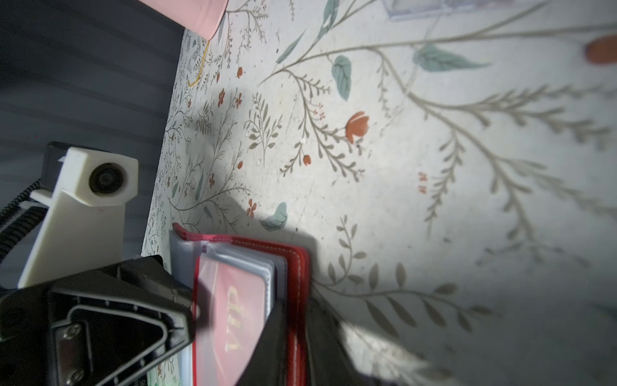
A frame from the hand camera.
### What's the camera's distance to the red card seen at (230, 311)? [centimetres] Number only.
10.1

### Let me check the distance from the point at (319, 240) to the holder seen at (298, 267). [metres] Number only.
0.015

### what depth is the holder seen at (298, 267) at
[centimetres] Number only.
9.3

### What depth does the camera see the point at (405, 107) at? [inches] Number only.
3.0

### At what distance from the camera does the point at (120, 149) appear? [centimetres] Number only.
44.3

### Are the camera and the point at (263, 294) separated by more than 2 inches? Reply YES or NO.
YES.

